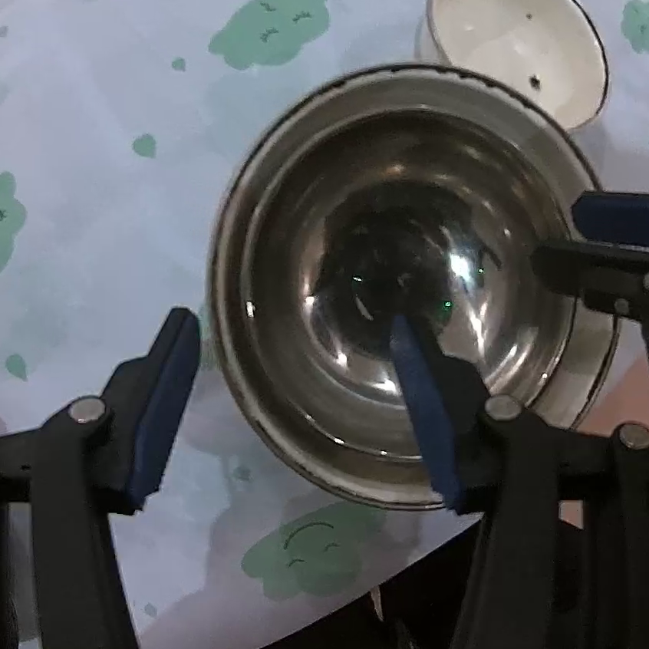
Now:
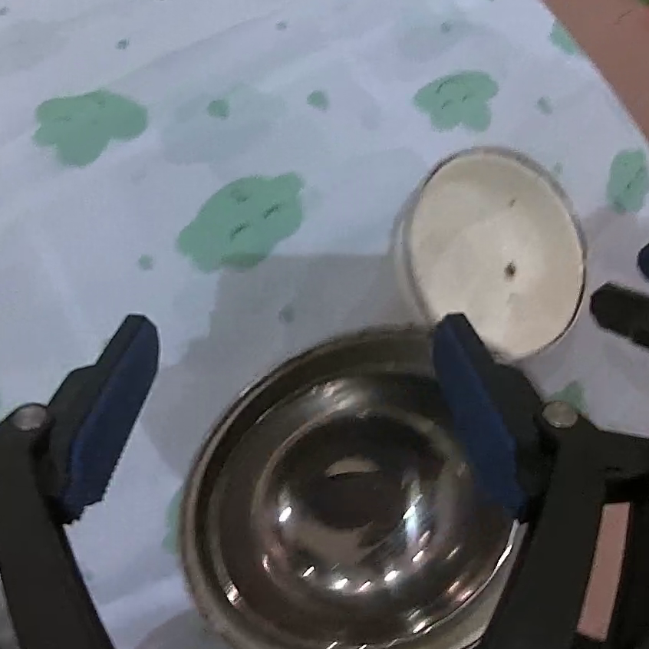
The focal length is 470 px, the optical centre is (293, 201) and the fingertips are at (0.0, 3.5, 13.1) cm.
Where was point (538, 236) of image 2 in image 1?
[558, 45]
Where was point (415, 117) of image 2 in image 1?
out of view
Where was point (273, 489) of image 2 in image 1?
[312, 250]
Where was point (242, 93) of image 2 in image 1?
out of view
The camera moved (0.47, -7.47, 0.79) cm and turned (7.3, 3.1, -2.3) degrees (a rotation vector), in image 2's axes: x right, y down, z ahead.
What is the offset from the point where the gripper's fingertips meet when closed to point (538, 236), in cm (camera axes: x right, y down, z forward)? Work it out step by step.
Match in image 1: (558, 45)
Lens distortion: too large to triangulate
Estimated depth ≈ 24.7 cm
Right of the camera ≈ 14.3 cm
Down from the camera ≈ 2.1 cm
Offset = (right, down, depth) − fingertips = (14.3, 2.1, 24.7) − (0.0, 3.5, 13.1) = (14.3, -1.4, 11.6) cm
Between the fingers? no
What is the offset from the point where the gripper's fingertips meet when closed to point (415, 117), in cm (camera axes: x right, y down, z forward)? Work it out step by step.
Match in image 1: out of view, so can't triangulate
Estimated depth ≈ 27.9 cm
Right of the camera ≈ 7.5 cm
Down from the camera ≈ -5.1 cm
Offset = (right, down, depth) − fingertips = (7.5, -5.1, 27.9) − (0.0, 3.5, 13.1) = (7.5, -8.6, 14.8) cm
Between the fingers? no
